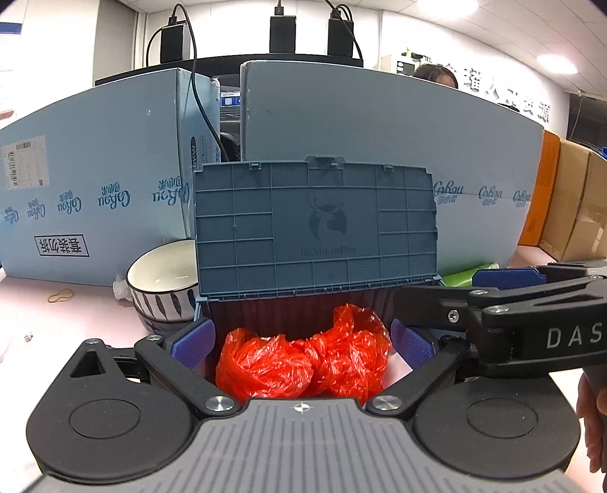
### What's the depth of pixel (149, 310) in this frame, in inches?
9.3in.

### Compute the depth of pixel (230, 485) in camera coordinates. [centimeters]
3.6cm.

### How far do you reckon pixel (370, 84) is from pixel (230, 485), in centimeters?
33.4cm.

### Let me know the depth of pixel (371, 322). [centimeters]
23.5cm.

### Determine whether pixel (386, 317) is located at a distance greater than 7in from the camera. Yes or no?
Yes.

